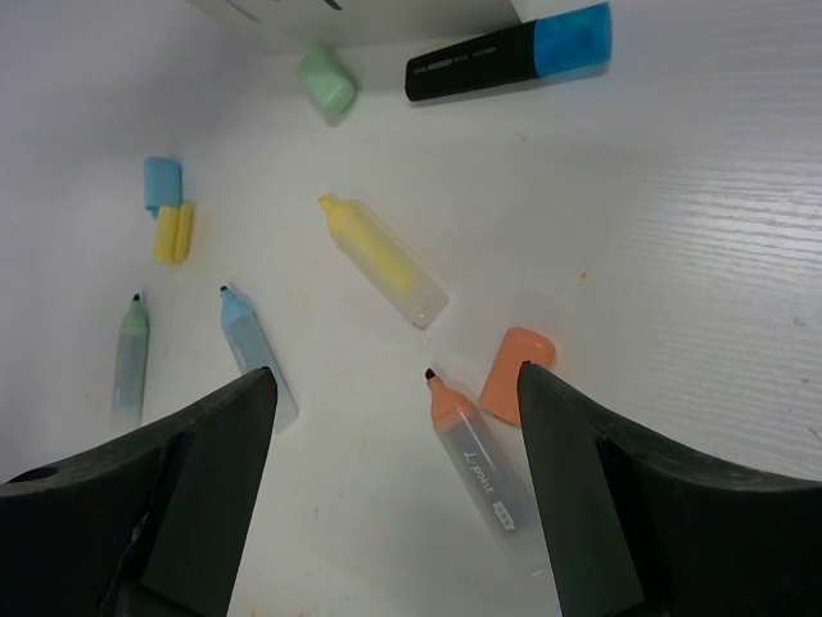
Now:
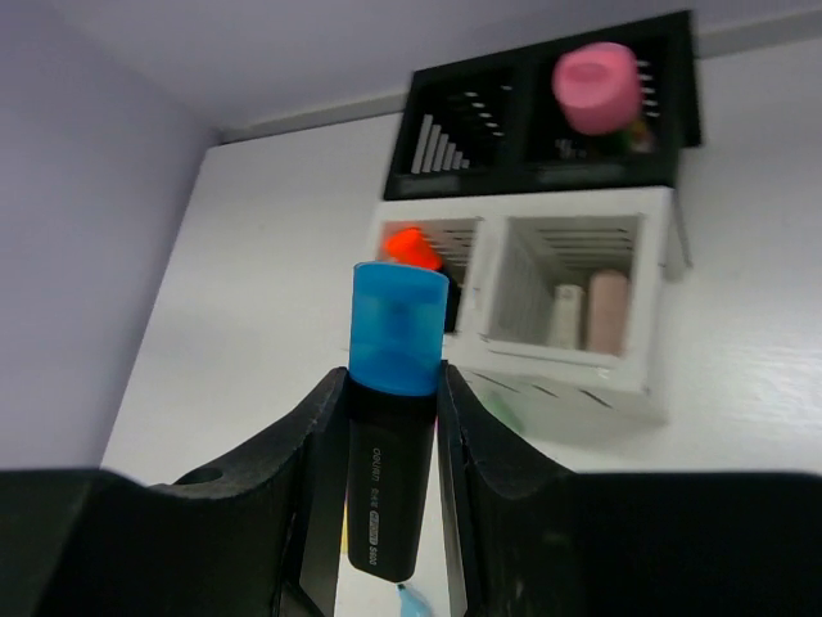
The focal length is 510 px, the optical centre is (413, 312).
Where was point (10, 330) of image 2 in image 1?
out of view
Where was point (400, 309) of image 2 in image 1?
moved
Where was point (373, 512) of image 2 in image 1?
moved
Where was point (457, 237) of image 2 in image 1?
out of view
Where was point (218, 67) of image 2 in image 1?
out of view
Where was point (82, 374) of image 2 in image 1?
out of view
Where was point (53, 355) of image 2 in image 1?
out of view
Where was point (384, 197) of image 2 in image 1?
out of view
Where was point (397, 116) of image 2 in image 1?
out of view
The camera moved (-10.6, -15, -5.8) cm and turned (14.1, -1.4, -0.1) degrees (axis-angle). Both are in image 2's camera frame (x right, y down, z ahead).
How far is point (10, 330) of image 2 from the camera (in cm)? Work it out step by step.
Same point in image 1: out of view, so can't triangulate
Depth by eye ~ 58.7 cm
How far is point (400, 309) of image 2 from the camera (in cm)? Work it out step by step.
Same point in image 1: it moved, so can't triangulate
Depth by eye ~ 12.6 cm
